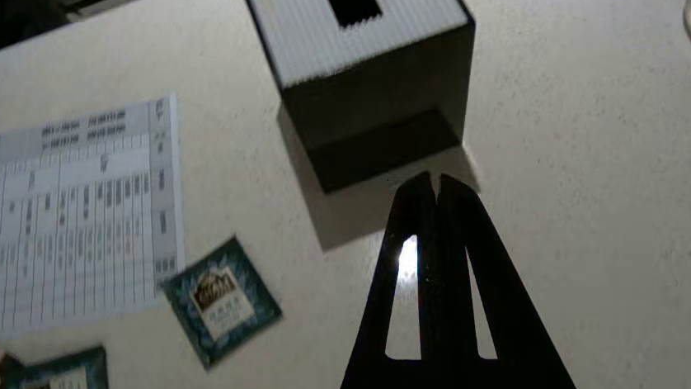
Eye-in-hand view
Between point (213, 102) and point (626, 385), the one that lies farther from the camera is point (213, 102).
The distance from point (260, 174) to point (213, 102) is 9.7 cm.
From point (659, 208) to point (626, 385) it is 14.7 cm.
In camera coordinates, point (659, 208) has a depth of 41.9 cm.
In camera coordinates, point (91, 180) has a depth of 50.3 cm.
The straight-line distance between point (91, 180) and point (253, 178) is 14.8 cm.
